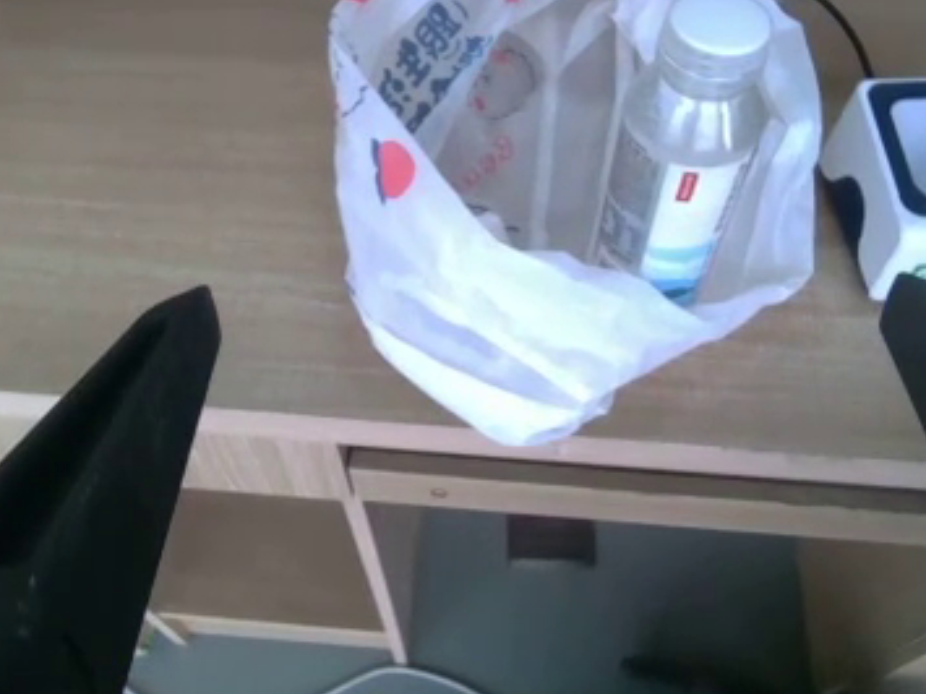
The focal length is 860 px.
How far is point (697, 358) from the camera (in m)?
0.458
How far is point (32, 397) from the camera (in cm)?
44.3
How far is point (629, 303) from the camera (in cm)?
38.0
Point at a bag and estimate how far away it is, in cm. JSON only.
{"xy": [499, 14], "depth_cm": 54.2}
